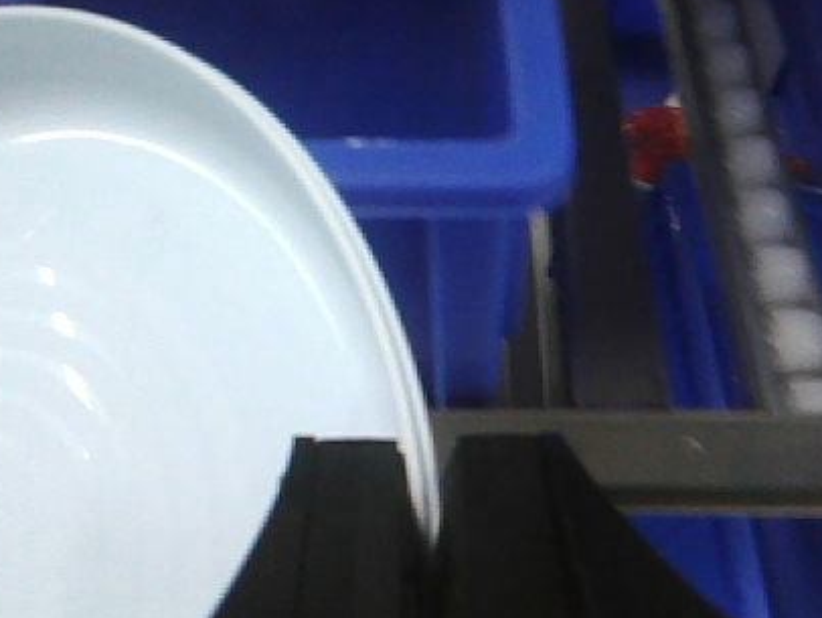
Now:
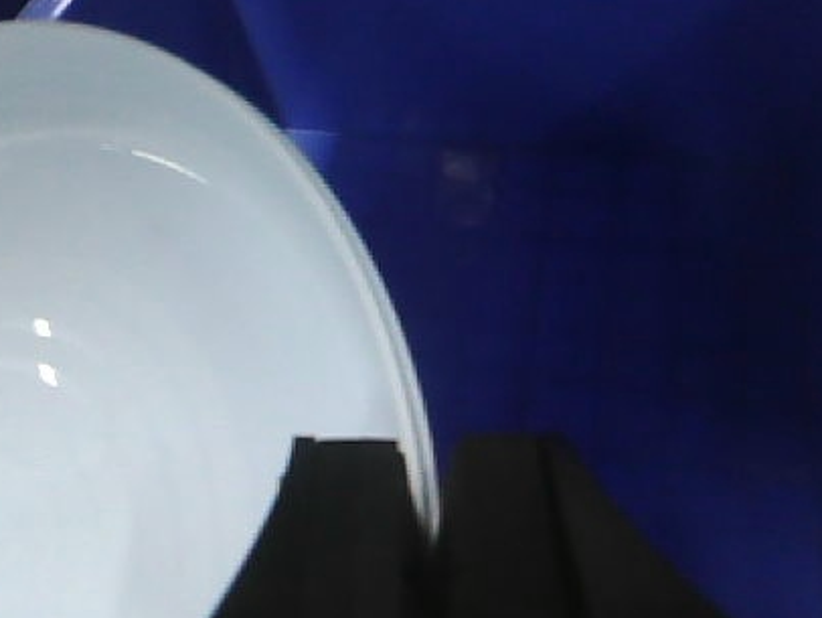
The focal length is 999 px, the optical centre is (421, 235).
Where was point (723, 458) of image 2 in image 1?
[389, 12]
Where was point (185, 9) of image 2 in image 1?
out of view
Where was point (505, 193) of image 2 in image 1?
out of view
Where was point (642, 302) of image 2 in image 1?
out of view
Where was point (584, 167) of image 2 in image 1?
out of view
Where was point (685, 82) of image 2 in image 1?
out of view
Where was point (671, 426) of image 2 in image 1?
out of view
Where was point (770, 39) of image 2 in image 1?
out of view
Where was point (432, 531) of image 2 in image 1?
on the gripper
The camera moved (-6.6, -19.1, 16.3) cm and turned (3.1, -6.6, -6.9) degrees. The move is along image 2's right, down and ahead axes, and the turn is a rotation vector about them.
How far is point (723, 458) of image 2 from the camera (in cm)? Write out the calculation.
Same point in image 1: (389, 12)
Lens distortion: small
With the camera's turn undone = (389, 12) rotated by (-3.1, 6.6, 6.9) degrees = (527, 72)
Shift in y = 72 − 458 = -386 px
Pixels from centre = 72 − 235 = -163 px
Depth = (focal length × move down − pixels from centre × move ahead) / shift = (999 × (-19.1) − (-163) × 16.3) / (-386) = (-19080.9 − (-2656.9)) / (-386) = -16424 / (-386) = 42.5 cm
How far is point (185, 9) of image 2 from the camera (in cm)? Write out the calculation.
Same point in image 1: out of view, so can't triangulate
Depth by eye ≈ 49.2 cm
